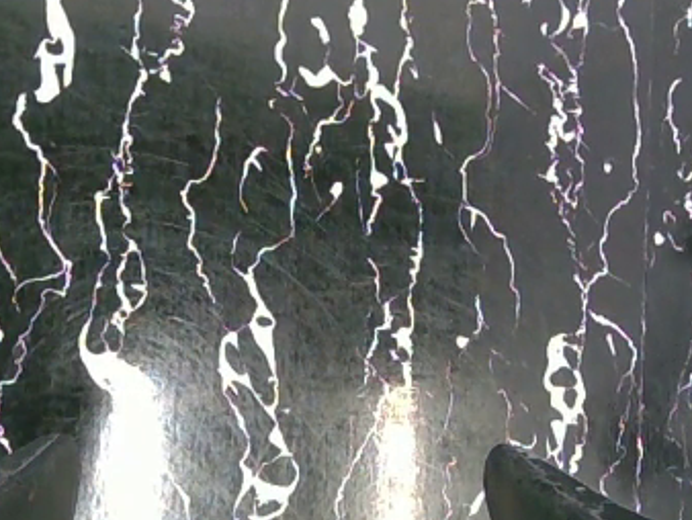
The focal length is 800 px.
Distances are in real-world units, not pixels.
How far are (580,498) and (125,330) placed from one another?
0.22m

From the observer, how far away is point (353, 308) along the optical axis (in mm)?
344

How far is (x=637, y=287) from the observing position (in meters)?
0.42

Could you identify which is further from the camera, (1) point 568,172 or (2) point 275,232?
(1) point 568,172

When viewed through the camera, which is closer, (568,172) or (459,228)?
(459,228)

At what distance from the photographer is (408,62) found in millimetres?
371

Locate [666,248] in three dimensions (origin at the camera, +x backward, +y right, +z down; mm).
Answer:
(-434, 168, -5)

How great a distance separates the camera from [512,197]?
0.39 metres

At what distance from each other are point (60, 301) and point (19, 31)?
9.9cm

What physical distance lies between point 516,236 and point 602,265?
0.06 metres

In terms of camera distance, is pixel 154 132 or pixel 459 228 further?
pixel 459 228

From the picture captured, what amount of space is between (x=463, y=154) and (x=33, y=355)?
0.21 m

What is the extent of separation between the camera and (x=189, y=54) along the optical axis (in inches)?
12.70

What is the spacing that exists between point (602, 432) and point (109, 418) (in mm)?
246

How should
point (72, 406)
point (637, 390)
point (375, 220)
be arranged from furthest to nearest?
point (637, 390)
point (375, 220)
point (72, 406)

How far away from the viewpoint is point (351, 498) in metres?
0.33

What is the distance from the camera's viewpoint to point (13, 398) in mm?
276

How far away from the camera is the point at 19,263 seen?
0.28 meters

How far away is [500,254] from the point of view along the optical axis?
0.38m

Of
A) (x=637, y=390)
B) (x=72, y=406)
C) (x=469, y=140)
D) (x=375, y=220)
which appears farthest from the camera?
(x=637, y=390)

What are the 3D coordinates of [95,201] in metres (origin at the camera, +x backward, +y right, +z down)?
(-0.298, -0.094, -0.022)

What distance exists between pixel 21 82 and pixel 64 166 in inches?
1.30

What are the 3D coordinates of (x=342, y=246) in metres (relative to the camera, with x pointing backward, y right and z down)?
(-0.345, -0.002, -0.005)
